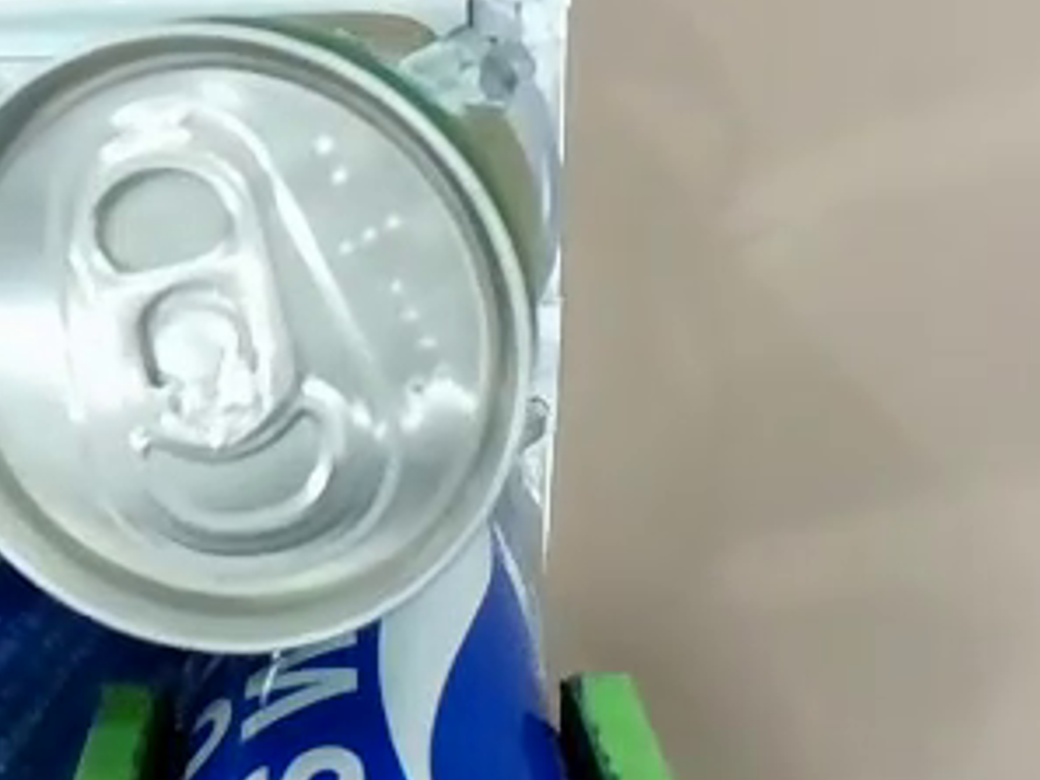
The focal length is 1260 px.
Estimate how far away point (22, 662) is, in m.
0.157
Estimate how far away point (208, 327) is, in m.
0.099
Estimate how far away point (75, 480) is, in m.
0.104
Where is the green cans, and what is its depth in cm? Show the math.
Position in the image: (215, 341)
Endpoints: (79, 57), (363, 623)
Size in the image = sqrt((363 - 79)^2 + (623 - 57)^2) = 633 px
Physical size: about 5.1 cm
Distance = focal length * physical size / size in the image = 1260 * 5.1 / 633 = 10.2 cm
